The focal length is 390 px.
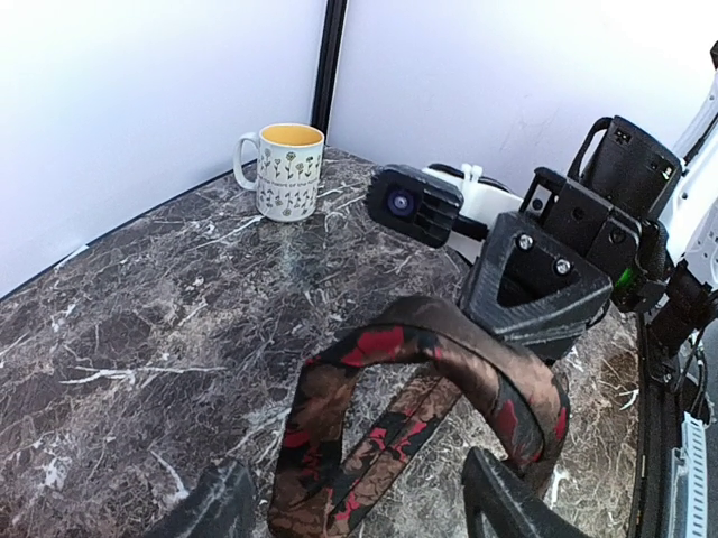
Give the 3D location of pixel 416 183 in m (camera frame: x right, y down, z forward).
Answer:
(0.037, -0.048, 0.207)

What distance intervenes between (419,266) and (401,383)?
18.9cm

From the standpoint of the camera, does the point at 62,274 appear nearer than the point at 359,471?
No

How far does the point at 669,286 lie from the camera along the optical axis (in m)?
0.397

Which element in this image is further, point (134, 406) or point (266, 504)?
point (134, 406)

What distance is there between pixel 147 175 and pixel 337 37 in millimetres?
485

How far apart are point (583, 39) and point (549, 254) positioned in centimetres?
57.9

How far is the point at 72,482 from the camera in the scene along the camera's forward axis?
22.2 centimetres

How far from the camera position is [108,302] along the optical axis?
372mm

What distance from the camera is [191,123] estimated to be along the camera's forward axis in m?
0.541

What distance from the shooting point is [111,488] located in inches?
9.05

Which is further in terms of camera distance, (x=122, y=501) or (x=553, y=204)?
(x=122, y=501)

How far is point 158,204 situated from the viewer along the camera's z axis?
0.557 metres

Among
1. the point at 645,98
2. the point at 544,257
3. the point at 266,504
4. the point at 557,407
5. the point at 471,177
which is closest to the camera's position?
the point at 557,407

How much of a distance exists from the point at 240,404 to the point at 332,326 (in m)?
0.130

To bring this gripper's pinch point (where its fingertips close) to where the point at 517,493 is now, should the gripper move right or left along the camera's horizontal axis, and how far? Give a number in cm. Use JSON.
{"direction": "right", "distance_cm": 3.4}

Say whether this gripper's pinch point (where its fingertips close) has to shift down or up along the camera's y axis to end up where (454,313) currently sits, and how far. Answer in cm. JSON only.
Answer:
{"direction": "up", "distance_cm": 4.0}

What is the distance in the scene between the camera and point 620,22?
428 mm

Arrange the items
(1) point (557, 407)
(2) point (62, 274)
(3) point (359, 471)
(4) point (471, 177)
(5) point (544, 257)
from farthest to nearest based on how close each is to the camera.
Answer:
(2) point (62, 274), (3) point (359, 471), (4) point (471, 177), (5) point (544, 257), (1) point (557, 407)

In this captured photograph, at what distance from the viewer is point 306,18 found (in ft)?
2.092

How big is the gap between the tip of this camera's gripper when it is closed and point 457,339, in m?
0.051

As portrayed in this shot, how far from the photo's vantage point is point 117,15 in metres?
0.340

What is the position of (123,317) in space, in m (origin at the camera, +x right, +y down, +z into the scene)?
(-0.241, 0.050, 0.362)

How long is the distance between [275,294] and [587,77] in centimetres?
60.8

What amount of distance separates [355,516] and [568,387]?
27.9 cm

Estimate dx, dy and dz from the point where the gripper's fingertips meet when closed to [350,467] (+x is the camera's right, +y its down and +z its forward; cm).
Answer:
(-0.2, 10.4, 18.9)

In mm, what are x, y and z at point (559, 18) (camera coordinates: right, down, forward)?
(352, -424, 484)
